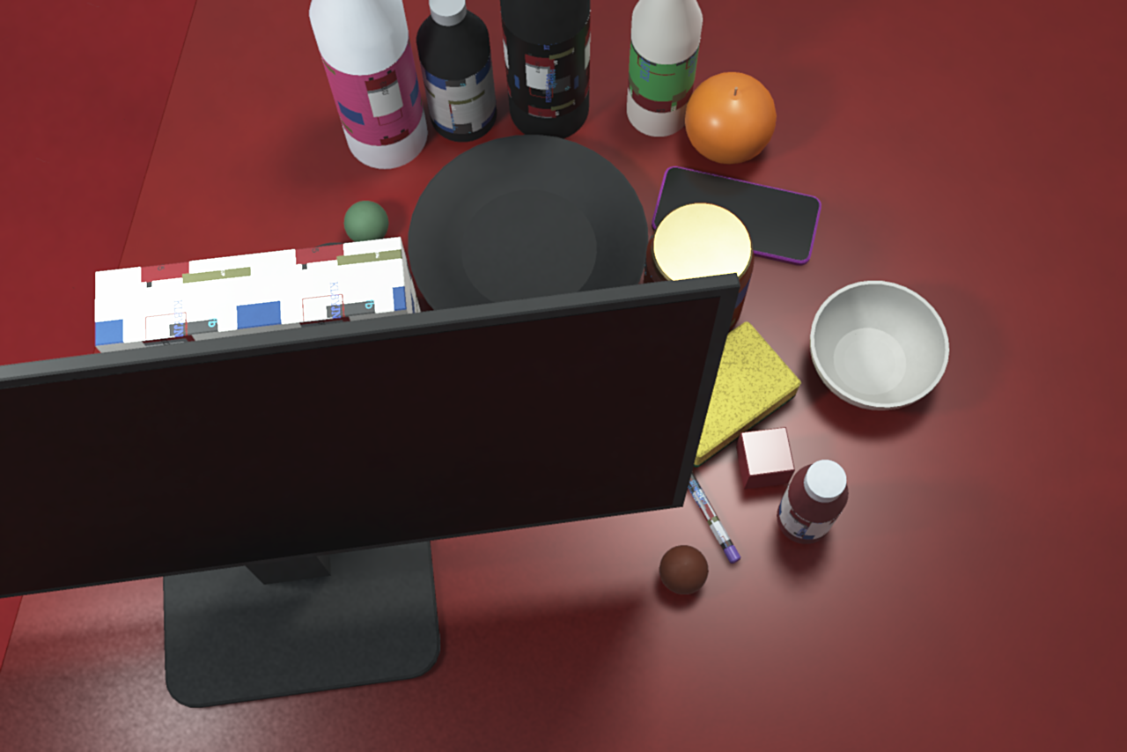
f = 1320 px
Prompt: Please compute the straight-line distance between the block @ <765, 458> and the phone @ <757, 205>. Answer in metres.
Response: 0.254 m

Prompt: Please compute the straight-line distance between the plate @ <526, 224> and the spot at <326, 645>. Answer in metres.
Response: 0.413 m

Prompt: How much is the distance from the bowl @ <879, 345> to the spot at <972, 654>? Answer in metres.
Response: 0.273 m

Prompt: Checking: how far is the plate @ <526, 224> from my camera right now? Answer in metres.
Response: 1.204 m

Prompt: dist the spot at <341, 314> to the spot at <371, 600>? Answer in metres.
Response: 0.303 m

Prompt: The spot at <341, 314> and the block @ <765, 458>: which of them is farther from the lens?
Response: the block @ <765, 458>

